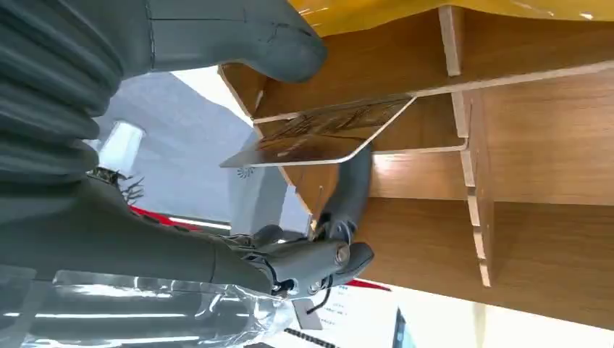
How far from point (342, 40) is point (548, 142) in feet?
0.36

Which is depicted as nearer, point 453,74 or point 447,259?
point 453,74

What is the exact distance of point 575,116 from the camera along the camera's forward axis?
13.3 centimetres

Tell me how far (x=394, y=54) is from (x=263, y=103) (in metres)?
0.07

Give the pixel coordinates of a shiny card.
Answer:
(318,134)

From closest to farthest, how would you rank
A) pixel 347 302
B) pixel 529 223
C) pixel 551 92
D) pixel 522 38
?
pixel 522 38, pixel 551 92, pixel 529 223, pixel 347 302

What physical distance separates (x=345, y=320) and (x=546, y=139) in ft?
17.33

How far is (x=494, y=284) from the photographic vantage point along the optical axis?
172 mm

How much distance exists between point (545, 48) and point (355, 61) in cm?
6.6

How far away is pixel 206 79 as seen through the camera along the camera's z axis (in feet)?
0.73

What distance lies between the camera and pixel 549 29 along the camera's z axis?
0.291 ft

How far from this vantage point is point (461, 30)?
99 millimetres

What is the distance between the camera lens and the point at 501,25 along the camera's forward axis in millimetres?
97

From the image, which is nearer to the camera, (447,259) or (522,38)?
(522,38)

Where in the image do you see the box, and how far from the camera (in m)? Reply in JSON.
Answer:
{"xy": [522, 166], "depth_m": 0.163}

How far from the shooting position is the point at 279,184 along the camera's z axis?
4.523ft

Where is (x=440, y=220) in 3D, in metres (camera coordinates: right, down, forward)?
(0.087, 0.029, 0.203)

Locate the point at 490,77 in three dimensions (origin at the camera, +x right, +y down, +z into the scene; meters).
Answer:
(0.055, -0.030, 0.093)

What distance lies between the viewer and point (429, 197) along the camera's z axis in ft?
0.69
